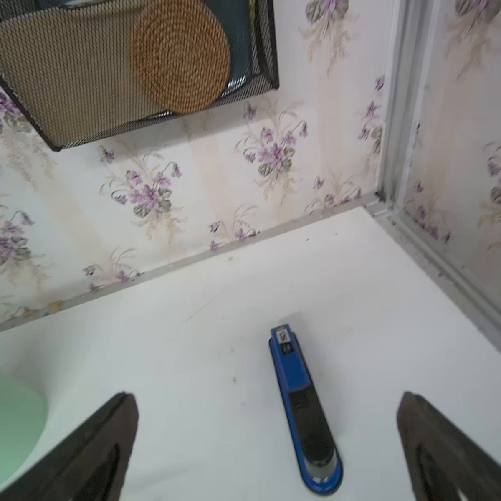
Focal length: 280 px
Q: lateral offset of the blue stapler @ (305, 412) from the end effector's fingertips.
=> right: 0.038 m
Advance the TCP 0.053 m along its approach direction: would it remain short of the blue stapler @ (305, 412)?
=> yes
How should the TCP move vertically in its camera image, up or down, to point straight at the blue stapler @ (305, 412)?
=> down
